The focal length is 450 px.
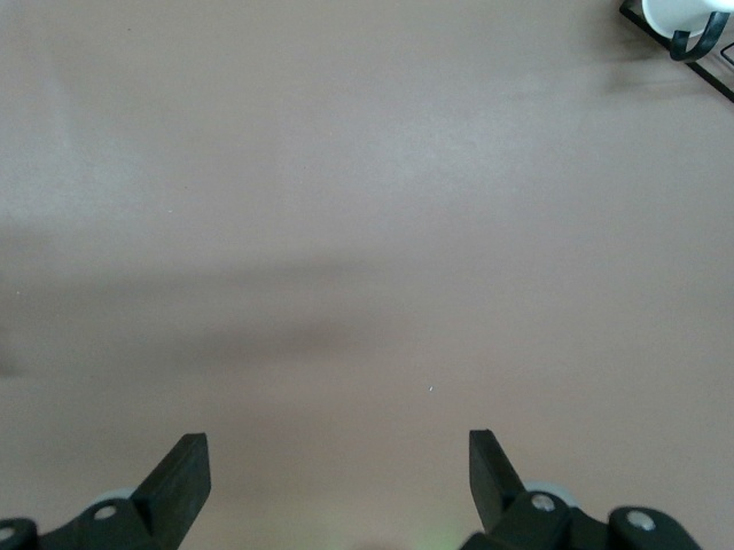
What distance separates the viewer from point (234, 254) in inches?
24.07

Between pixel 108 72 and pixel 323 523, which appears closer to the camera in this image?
pixel 108 72

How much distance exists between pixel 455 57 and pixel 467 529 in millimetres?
680

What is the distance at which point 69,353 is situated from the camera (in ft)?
2.11

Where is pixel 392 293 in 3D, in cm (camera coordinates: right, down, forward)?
(3.2, 2.4, 61.5)

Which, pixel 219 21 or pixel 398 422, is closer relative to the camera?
pixel 219 21

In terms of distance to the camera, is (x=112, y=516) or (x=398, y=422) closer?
(x=112, y=516)

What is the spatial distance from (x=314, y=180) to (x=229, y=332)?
247 millimetres

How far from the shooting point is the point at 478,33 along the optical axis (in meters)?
0.55

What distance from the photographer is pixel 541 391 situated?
2.084 ft

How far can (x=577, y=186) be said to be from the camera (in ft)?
1.91

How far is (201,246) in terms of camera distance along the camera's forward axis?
61.1 centimetres

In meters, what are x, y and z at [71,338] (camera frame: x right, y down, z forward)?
(-0.433, 0.090, 0.639)

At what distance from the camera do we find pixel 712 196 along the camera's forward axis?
1.903 ft

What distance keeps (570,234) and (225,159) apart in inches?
18.59

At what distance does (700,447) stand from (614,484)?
0.13 metres

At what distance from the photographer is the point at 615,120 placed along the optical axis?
56.6 centimetres

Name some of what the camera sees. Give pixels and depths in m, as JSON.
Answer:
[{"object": "white cup", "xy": [688, 17], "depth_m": 0.459}]
